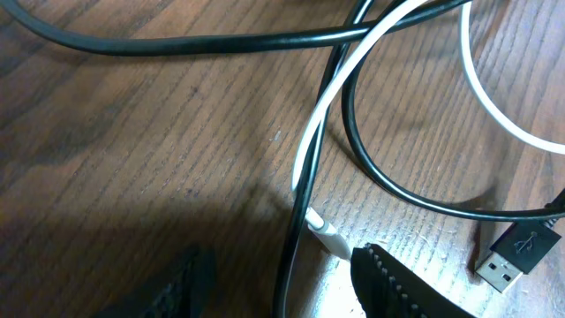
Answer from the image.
Moving straight along its axis, the tool tip reaches the level of the black USB plug after 0.8 inches.
To bring the tool in line with the black USB plug, nudge it right.
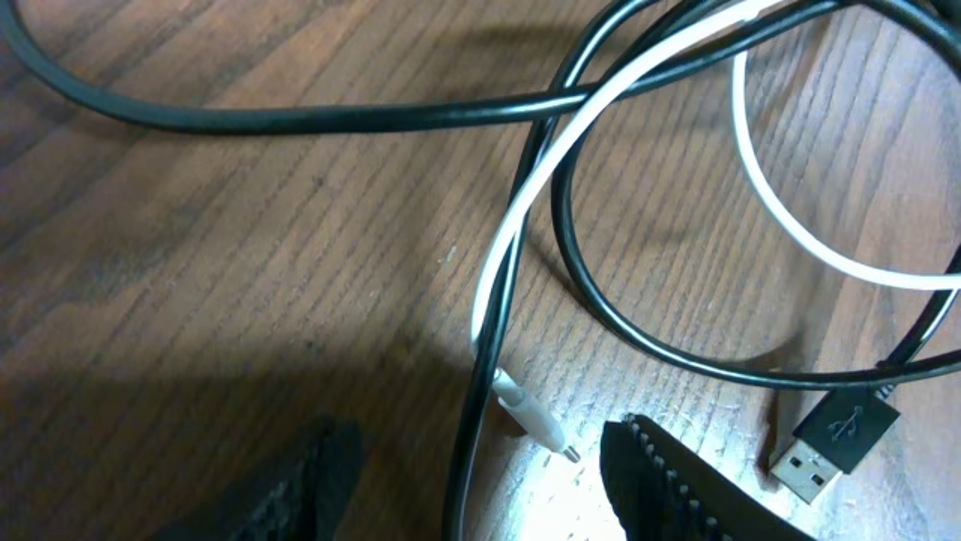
Moving straight along its axis, the tool tip reaches the level of the black USB plug at column 852, row 418 after 1.0 inches.
To bring the tool in line with the black USB plug at column 852, row 418, nudge it right.
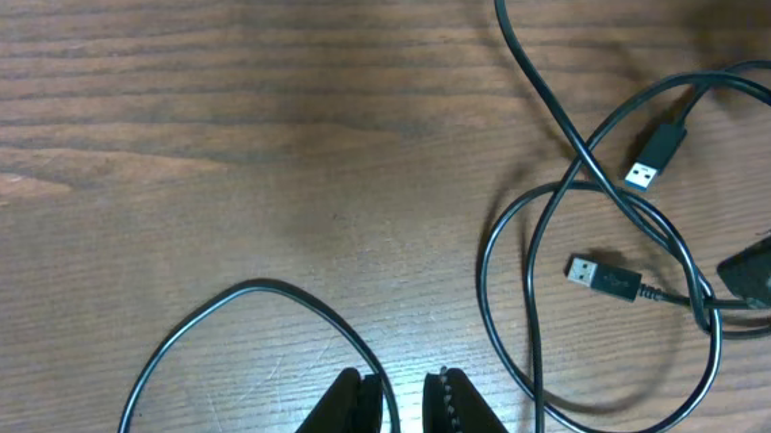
Moving straight along its axis, the tool tip reaches the level of the black USB plug at column 614, row 280 after 4.9 inches.
To bring the tool in line with the black USB plug at column 614, row 280, nudge it right.
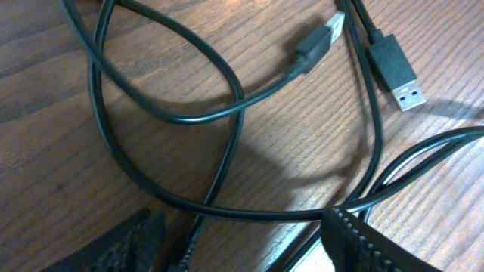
Moving straight along its axis, the tool tip reaches the level of the plug at column 395, row 75 after 2.3 inches.
To bring the tool in line with the plug at column 395, row 75, nudge it right.
